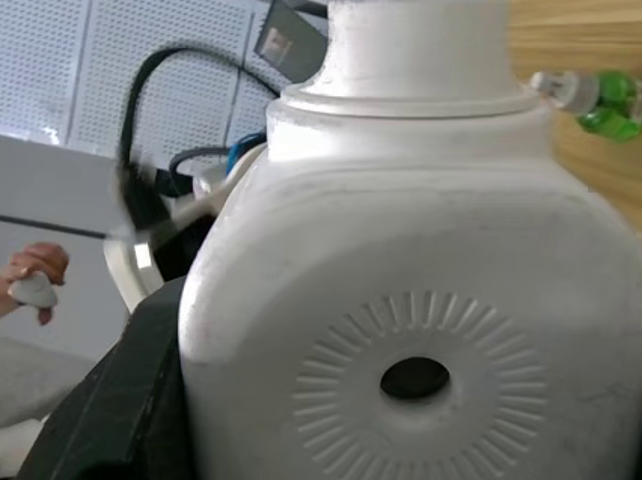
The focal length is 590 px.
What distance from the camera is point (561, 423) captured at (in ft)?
0.22

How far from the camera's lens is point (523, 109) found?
6.6 cm

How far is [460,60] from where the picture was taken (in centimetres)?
6.4

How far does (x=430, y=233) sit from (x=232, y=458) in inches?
1.37

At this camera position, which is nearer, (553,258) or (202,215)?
(553,258)

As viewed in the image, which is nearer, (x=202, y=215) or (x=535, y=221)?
(x=535, y=221)

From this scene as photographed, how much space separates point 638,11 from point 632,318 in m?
0.39

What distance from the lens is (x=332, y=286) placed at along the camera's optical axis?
63 mm

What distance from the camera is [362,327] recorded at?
0.07 m

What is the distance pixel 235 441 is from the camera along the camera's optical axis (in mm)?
69

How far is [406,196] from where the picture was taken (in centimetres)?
6.1

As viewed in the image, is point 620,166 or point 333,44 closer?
point 333,44

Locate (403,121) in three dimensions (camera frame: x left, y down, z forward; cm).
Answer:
(-0.9, -1.3, 6.4)

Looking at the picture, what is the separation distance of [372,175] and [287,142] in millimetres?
14

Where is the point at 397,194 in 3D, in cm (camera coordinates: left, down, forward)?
(-0.8, -0.5, 6.1)

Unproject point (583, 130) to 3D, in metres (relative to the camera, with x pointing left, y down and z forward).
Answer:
(-0.186, -0.078, 0.406)

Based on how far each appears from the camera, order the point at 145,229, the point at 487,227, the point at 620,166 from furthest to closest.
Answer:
the point at 620,166 → the point at 145,229 → the point at 487,227

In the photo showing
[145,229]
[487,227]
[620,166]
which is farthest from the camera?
[620,166]

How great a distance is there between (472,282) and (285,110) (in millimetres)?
30

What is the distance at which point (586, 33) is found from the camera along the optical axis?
1.385ft

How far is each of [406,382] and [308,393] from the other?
0.040ft

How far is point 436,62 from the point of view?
0.06m

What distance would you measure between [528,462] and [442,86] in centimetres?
4.5
